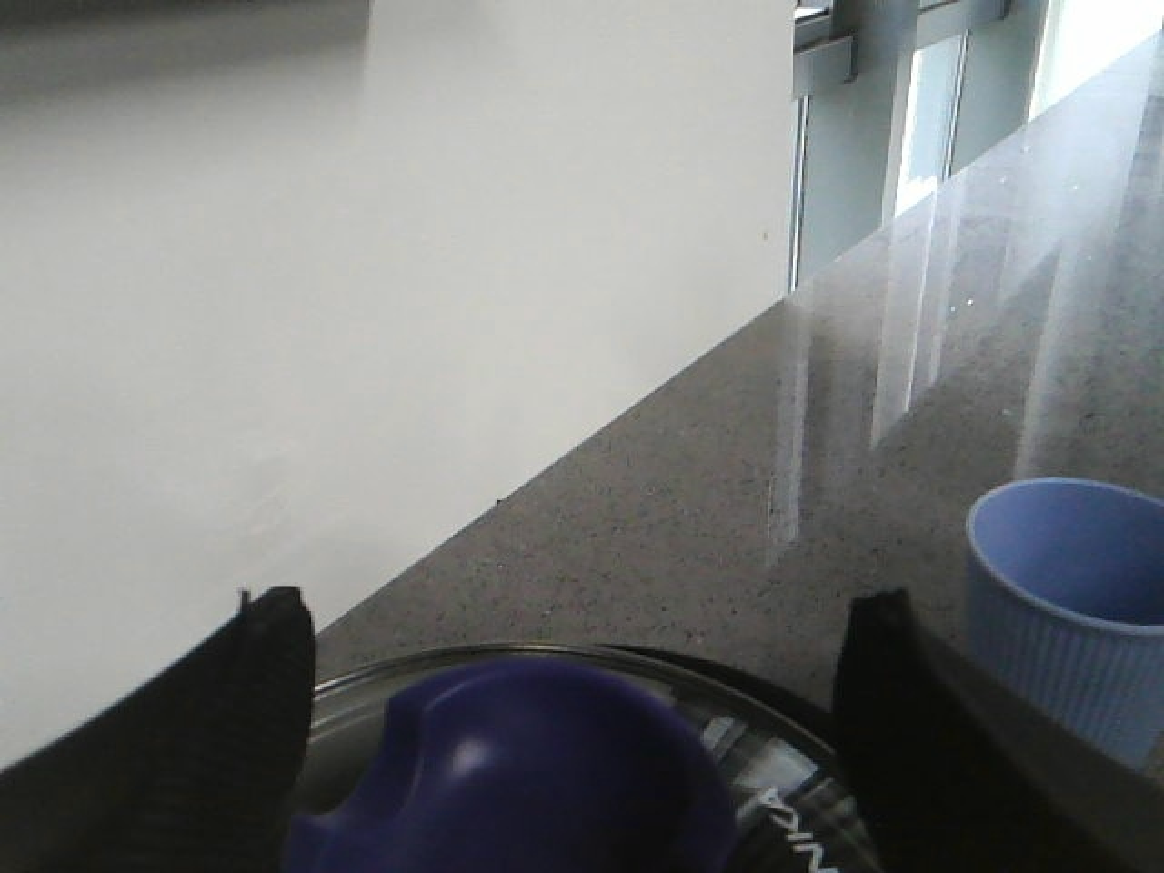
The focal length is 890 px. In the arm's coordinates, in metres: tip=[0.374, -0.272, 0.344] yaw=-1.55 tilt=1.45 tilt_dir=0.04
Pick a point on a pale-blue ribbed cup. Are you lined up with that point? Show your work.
Pale-blue ribbed cup: pixel (1064, 581)
Spot straight below the gripper: (600, 817)
Gap right in the picture ~ 0.169 m
Gap up in the picture ~ 0.180 m
Picture right, in the arm's axes = (cos(yaw), sin(yaw)) = (cos(-1.55), sin(-1.55)) = (0.021, -1.000)
Picture up, in the arm's axes = (-sin(yaw), cos(yaw)) = (1.000, 0.021)
Move = gap right * picture right + gap up * picture up = 0.169 * (0.021, -1.000) + 0.180 * (1.000, 0.021) = (0.184, -0.165) m
Target = tip + move = (0.374, -0.272) + (0.184, -0.165) = (0.558, -0.437) m
Distance to move = sqrt(0.184**2 + (-0.165)**2) = 0.247 m
Lined up (within 0.02 m)? 0.247 >= 0.02, so no
